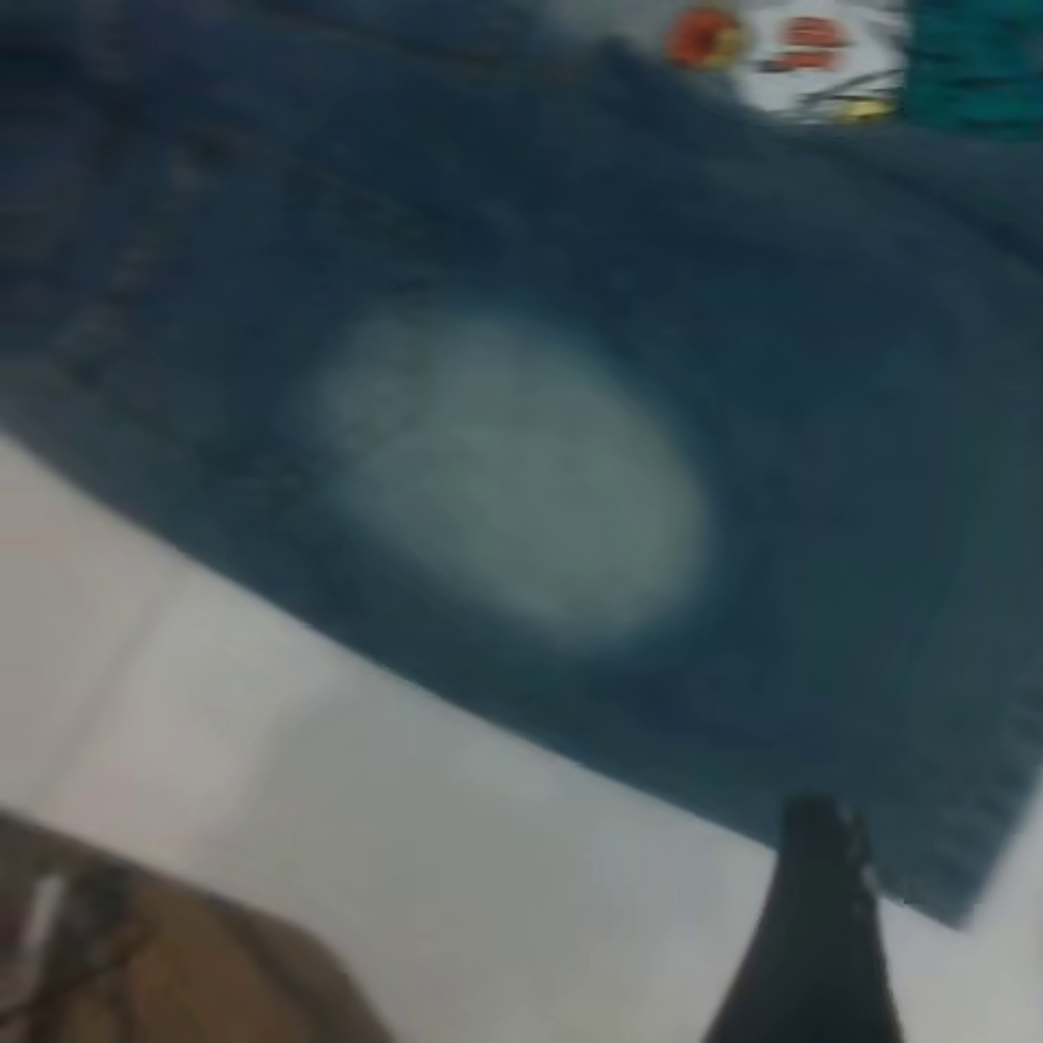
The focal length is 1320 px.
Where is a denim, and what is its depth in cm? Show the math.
Pixel: (624, 407)
Endpoints: (408, 677), (669, 73)
Span in pixels = √((669 − 408)² + (677 − 73)²) = 658 px
Real span ≈ 23.5 cm
Distance = focal length × real span ÷ span in pixels = 1320 × 23.5 ÷ 658 = 47.1 cm
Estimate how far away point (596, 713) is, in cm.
43.1
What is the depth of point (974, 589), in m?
0.411
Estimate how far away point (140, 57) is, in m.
0.520
